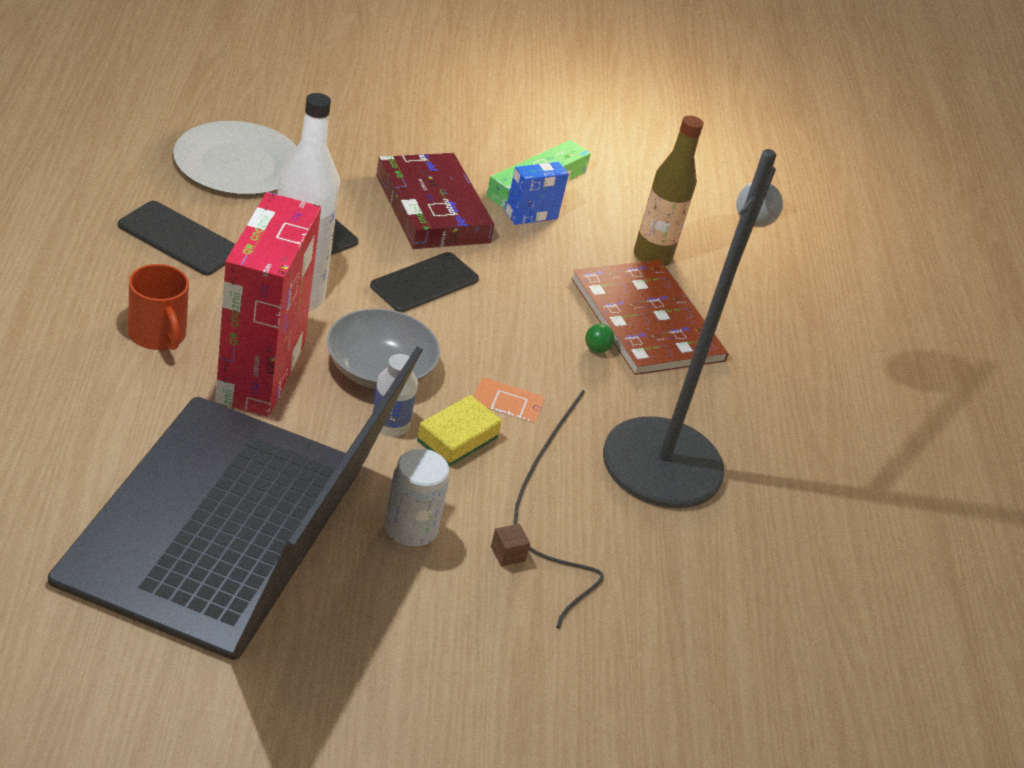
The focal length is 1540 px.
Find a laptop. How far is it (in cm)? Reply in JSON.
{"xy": [215, 523], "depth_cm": 170.7}
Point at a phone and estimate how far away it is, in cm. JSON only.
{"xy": [424, 281], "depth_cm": 210.7}
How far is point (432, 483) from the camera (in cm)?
168.6
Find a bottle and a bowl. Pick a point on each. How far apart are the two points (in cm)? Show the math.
Bottle: pixel (405, 401), depth ≈ 184.5 cm
Bowl: pixel (377, 340), depth ≈ 199.5 cm
Offset in the image plane ≈ 9.0 cm
Depth offset = 199.5 − 184.5 = 15.0 cm
Distance = √(offset in the image plane² + depth offset²) = √(9.0² + 15.0²) = 17.5 cm
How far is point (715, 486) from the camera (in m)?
1.897
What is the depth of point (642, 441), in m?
1.935
